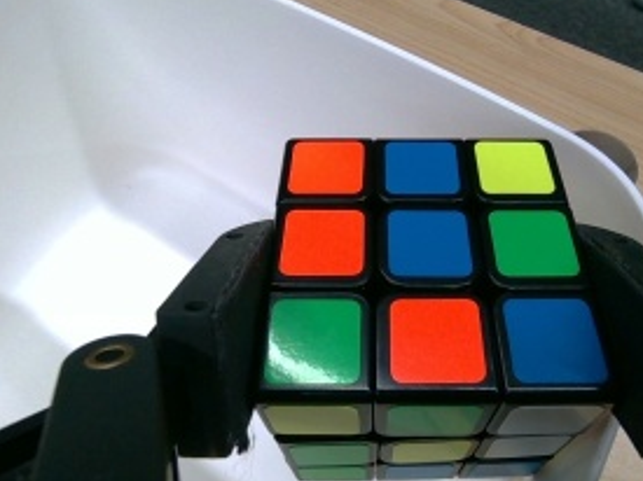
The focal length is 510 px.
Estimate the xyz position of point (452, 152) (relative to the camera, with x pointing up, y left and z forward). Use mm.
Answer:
(19, -28, 107)

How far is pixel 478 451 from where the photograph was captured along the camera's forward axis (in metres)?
0.095

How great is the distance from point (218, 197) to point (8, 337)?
0.404ft

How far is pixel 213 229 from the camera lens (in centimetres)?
28.5

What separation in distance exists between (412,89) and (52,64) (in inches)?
7.00

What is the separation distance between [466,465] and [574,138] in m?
0.080

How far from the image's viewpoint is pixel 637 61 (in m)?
1.111

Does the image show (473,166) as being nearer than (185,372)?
No

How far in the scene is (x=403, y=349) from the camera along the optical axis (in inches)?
3.20

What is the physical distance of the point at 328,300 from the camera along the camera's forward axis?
0.288ft

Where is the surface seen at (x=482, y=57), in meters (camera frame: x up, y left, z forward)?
(0.124, -0.109, 0.332)

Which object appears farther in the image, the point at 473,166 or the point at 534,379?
the point at 473,166

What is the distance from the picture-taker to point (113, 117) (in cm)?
27.3

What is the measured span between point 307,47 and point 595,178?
9.5 cm

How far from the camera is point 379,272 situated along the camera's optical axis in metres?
0.090

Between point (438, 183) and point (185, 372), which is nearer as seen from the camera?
point (185, 372)

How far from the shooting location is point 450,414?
0.080 metres

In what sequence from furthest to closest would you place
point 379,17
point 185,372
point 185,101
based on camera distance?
1. point 379,17
2. point 185,101
3. point 185,372

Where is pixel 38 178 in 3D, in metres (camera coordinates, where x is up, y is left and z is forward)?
(0.031, 0.139, 0.268)

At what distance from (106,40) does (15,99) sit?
4.8 cm

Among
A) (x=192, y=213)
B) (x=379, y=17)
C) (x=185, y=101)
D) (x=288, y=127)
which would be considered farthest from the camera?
(x=379, y=17)

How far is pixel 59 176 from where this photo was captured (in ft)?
0.911

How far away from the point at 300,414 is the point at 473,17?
1.127 feet
